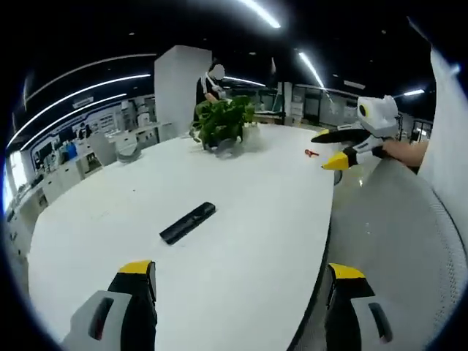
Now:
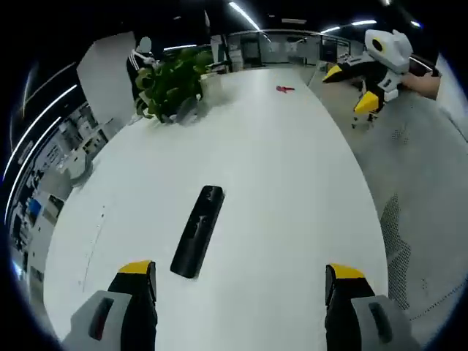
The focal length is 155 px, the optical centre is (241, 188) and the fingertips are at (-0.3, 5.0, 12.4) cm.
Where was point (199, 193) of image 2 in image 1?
[201, 204]
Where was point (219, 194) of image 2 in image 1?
[212, 210]
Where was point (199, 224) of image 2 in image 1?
[190, 219]
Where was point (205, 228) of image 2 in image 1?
[192, 223]
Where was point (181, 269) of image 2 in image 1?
[167, 237]
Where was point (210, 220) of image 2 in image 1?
[198, 221]
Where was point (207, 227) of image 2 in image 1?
[193, 223]
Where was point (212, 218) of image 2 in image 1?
[199, 220]
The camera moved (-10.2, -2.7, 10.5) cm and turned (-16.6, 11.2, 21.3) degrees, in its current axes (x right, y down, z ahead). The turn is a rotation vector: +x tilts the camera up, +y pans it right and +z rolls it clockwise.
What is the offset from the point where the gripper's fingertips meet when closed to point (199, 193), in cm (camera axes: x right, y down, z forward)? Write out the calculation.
Match in image 1: (201, 204)
Lens distortion: small
Corrected for the turn = (201, 204) rotated by (16.6, -11.2, -21.3) degrees = (168, 180)
Disparity in x = 168 - 199 = -31 px
Pixels from centre = 168 - 241 = -73 px
Depth = (focal length * move right - pixels from centre * move ahead) / disparity = (155 * (-10.2) - (-73) * 10.5) / (-31) = (-1581 - (-766.5)) / (-31) = -814.5 / (-31) = 26.3 cm
Right of the camera: about -7.3 cm
Down from the camera: about 0.9 cm
Offset = (right, down, depth) - fingertips = (-7.3, 0.9, 26.3) - (-0.3, 5.0, 12.4) = (-7.0, -4.1, 13.9) cm
Between the fingers? no
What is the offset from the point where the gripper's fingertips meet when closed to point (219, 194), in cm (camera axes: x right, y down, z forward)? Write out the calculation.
Match in image 1: (212, 210)
Lens distortion: small
Corrected for the turn = (212, 210) rotated by (16.6, -11.2, -21.3) degrees = (182, 181)
Disparity in x = 182 - 219 = -37 px
Pixels from centre = 182 - 241 = -59 px
Depth = (focal length * move right - pixels from centre * move ahead) / disparity = (155 * (-10.2) - (-59) * 10.5) / (-37) = (-1581 - (-619.5)) / (-37) = -961.5 / (-37) = 26.0 cm
Right of the camera: about -3.7 cm
Down from the camera: about 1.2 cm
Offset = (right, down, depth) - fingertips = (-3.7, 1.2, 26.0) - (-0.3, 5.0, 12.4) = (-3.4, -3.8, 13.6) cm
Between the fingers? no
